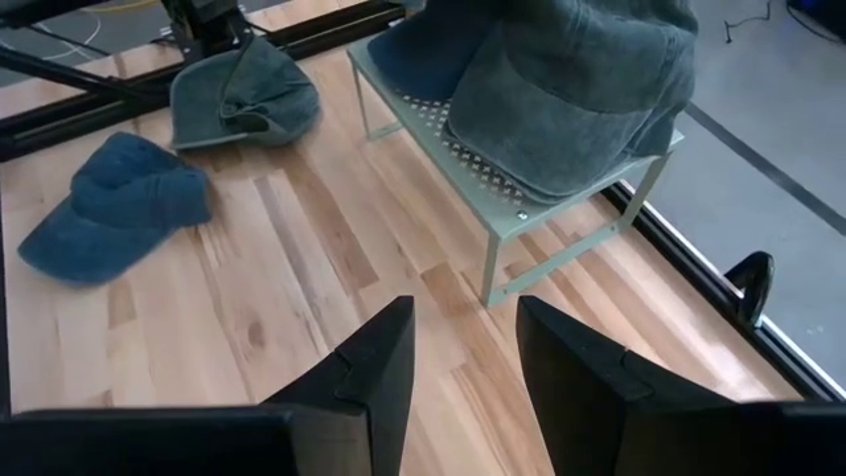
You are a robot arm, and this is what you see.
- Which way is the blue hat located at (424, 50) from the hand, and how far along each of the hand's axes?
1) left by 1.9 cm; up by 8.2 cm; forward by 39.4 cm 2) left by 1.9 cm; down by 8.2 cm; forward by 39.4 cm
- 1
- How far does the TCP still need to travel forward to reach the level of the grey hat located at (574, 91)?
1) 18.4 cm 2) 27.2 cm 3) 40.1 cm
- 2
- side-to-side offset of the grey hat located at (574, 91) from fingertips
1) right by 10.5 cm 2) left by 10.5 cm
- 1
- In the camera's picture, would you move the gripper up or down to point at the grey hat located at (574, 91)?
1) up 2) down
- 1
